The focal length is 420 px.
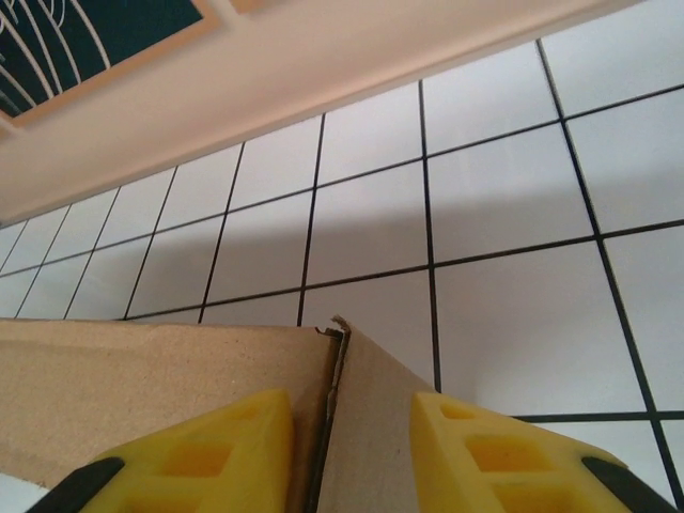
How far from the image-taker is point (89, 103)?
483mm

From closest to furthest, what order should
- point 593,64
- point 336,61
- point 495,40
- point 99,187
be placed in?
point 593,64, point 495,40, point 336,61, point 99,187

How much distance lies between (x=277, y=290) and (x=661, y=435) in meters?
0.25

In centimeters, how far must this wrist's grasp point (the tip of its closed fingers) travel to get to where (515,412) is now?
16.1

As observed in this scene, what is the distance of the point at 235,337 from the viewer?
0.13m

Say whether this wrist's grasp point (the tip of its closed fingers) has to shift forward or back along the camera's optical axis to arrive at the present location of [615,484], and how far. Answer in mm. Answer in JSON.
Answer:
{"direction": "back", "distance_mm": 37}

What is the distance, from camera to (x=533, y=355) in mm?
229

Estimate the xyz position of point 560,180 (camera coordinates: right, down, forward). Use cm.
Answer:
(14.3, -5.3, 27.4)

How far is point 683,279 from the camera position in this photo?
0.22m

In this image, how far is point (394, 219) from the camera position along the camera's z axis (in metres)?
0.32

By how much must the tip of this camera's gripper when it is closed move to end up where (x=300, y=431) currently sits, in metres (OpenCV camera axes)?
(-0.012, 0.007, 0.010)

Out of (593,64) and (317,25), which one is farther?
(317,25)

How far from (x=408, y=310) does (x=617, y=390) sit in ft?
0.39

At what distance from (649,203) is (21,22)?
55.3 centimetres

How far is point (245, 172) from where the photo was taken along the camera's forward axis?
435 mm

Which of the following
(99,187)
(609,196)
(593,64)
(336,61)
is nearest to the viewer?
(609,196)

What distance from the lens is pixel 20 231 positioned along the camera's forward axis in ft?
2.02

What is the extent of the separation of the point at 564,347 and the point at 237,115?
408mm

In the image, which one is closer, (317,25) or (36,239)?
(317,25)

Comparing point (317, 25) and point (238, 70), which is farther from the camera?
point (238, 70)

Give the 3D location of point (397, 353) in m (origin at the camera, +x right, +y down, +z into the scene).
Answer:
(0.035, 0.058, 0.265)

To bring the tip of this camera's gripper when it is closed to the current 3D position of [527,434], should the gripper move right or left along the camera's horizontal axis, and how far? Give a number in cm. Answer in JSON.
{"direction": "right", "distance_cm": 2.9}

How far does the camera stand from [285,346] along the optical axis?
4.72 inches

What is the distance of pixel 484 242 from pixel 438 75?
0.18 metres

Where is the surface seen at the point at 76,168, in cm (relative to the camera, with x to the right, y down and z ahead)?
(-36.7, -12.8, 57.8)

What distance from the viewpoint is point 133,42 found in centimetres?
41.5

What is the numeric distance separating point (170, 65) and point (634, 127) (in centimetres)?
41.8
